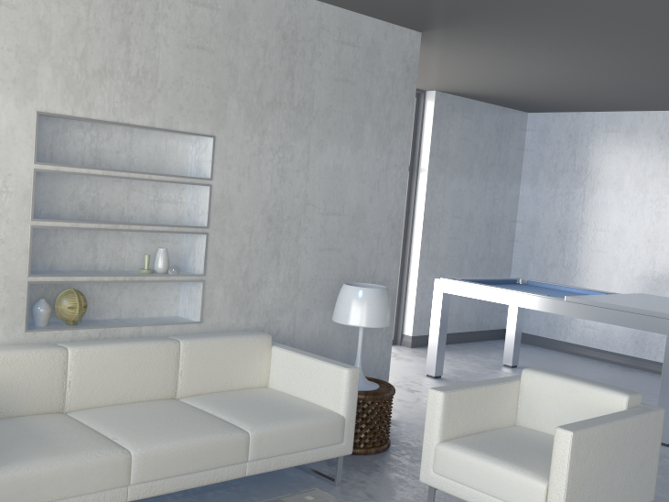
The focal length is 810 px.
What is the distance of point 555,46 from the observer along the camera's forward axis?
206 inches

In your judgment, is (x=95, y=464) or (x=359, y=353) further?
(x=359, y=353)

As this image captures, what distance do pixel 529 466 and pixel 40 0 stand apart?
2.88 metres

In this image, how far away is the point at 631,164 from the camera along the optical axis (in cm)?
792

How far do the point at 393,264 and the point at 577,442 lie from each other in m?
2.30

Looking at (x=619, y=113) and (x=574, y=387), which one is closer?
(x=574, y=387)

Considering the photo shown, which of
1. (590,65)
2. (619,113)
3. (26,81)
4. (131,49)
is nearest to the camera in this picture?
(26,81)

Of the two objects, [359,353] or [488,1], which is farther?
[359,353]

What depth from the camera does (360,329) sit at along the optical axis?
4640 millimetres

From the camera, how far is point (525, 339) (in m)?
8.78

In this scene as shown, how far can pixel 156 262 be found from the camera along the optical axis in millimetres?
4220

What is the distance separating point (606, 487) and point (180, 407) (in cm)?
193

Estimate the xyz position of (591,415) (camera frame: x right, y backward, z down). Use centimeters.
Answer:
(118, -368, 75)

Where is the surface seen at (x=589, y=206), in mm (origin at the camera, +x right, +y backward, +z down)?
(2613, -8248, -454)

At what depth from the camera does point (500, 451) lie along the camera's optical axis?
137 inches

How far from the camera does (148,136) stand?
4236mm

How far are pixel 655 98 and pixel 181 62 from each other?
460 centimetres

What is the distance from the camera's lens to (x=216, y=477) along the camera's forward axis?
346 cm

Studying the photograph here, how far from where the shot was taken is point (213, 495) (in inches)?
147

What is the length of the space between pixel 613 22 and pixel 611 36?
1.16ft

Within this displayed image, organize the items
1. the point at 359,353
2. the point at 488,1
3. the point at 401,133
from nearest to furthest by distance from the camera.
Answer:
the point at 488,1
the point at 359,353
the point at 401,133

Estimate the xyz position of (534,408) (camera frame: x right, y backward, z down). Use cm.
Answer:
(98, -391, 76)

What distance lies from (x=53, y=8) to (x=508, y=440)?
2793 mm
